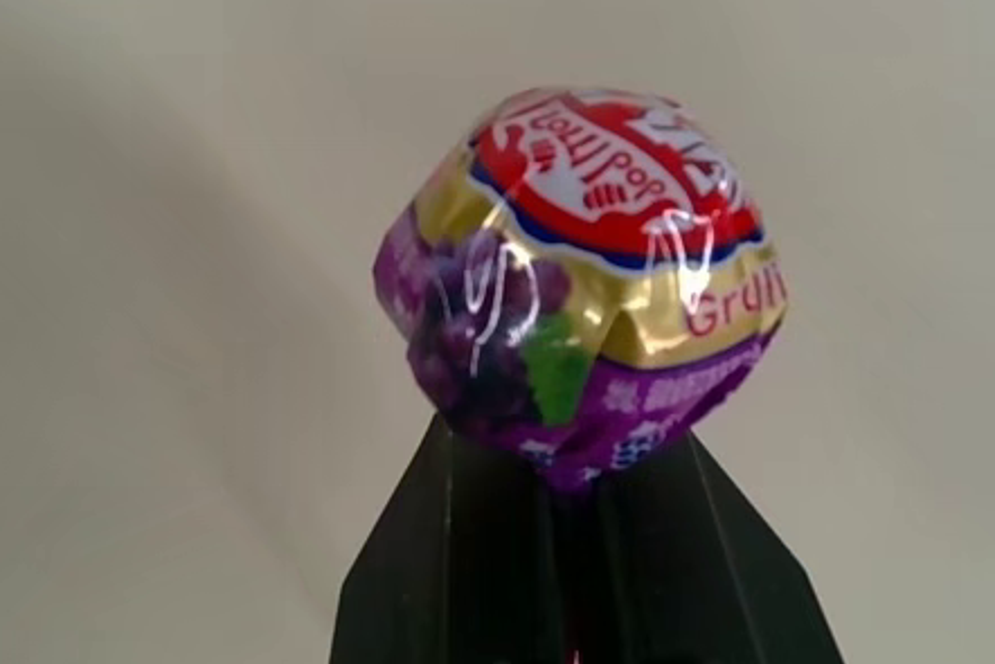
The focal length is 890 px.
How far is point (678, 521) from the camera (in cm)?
6.8
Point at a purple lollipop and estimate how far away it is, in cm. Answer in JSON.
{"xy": [579, 291], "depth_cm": 6.4}
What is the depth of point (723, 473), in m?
0.072
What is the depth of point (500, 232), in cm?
6.5
